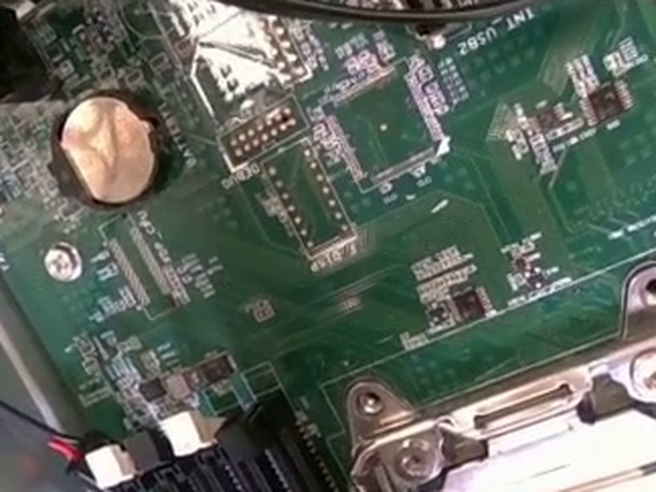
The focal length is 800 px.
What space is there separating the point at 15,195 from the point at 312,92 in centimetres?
6.9

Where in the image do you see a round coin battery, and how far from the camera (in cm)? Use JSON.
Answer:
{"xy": [106, 146], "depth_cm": 15.5}

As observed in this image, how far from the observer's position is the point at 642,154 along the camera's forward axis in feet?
0.445

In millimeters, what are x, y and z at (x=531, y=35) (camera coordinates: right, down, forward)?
(33, -34, 137)

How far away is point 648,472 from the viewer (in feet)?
0.456

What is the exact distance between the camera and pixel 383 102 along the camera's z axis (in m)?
0.145

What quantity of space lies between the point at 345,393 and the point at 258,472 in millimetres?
25

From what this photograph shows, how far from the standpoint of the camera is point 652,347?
5.37 inches

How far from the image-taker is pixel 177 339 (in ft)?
0.545

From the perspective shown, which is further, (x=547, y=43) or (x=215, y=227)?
(x=215, y=227)

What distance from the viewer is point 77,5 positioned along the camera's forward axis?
156 mm

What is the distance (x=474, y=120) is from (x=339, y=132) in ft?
0.079

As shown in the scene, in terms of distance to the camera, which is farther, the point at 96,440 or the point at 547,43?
the point at 96,440

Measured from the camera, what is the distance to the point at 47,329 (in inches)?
6.86

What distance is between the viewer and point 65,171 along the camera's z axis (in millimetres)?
157

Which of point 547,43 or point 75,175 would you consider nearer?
point 547,43

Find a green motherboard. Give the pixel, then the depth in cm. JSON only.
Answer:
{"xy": [474, 160], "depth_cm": 14.3}

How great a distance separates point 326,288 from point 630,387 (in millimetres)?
58

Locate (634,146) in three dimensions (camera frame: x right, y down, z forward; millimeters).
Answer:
(51, -16, 136)
